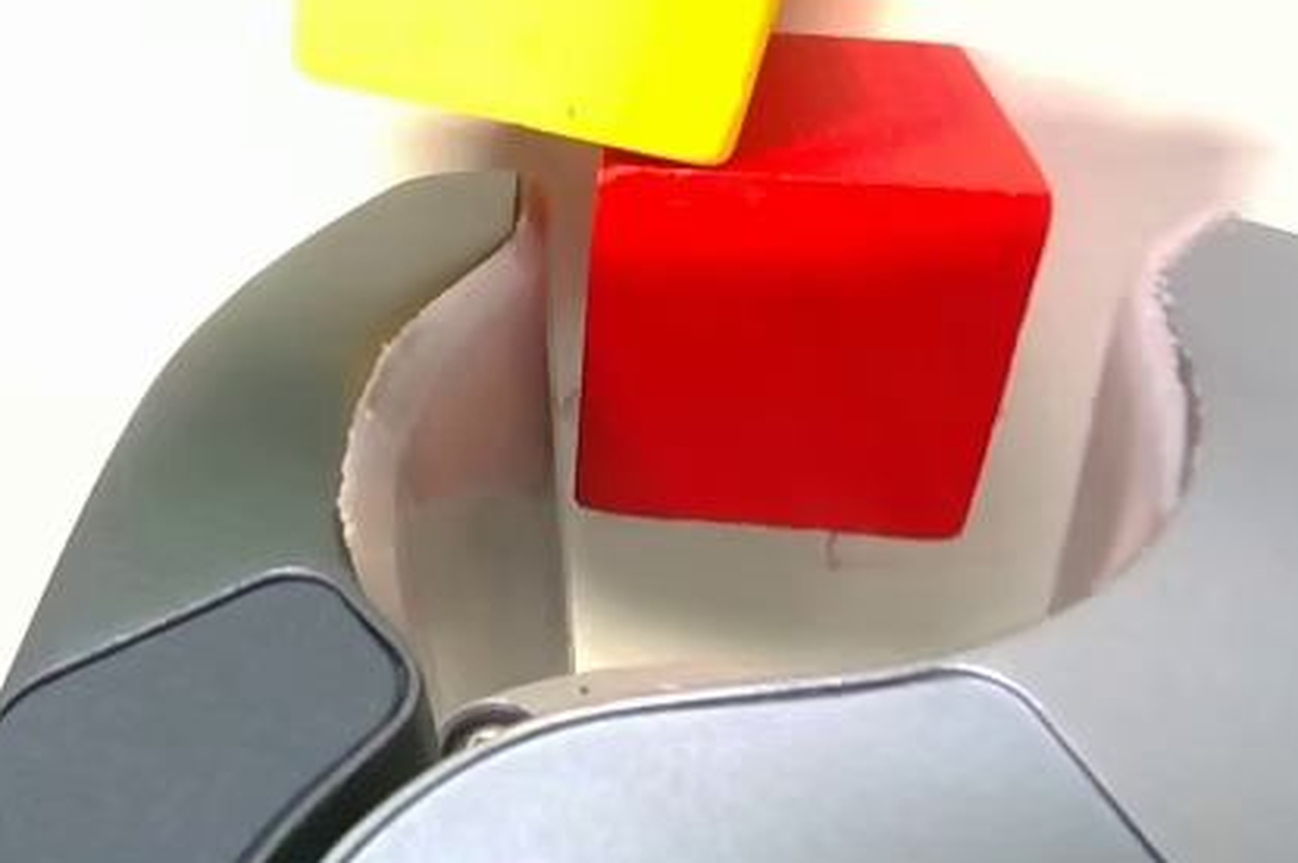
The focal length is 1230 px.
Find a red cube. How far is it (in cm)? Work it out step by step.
Location: (808, 304)
Edge pixels: (593, 265), (1027, 300)
Apparent span = √((1027 − 593)² + (300 − 265)²) = 435 px
True span ≈ 3.7 cm
Distance from the camera = focal length × true span / apparent span = 1230 × 3.7 / 435 = 10.5 cm
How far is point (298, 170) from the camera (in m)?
0.15
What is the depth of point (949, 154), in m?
0.11
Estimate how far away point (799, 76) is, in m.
0.12
